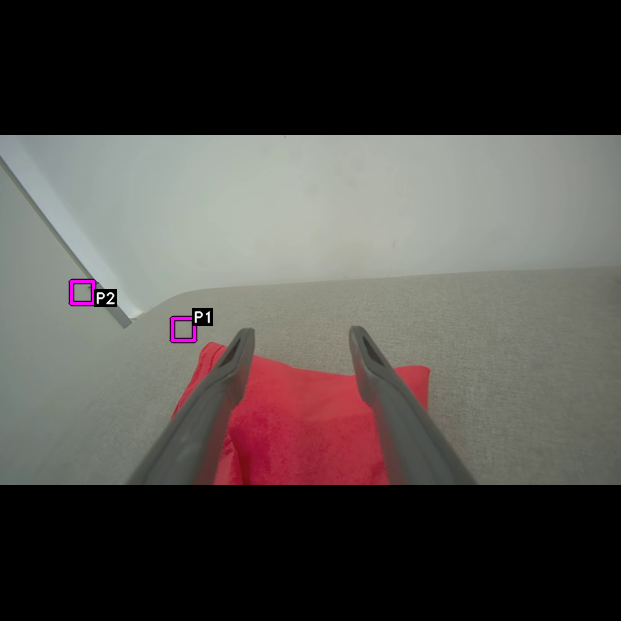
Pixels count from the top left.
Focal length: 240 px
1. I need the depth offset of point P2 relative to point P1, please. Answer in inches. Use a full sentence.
The depth of point P2 exceeds that of point P1 by 20.4 in.
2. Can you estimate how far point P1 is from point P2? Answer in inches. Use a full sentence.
A straight line from point P2 to point P1 would be 34.8 in long.
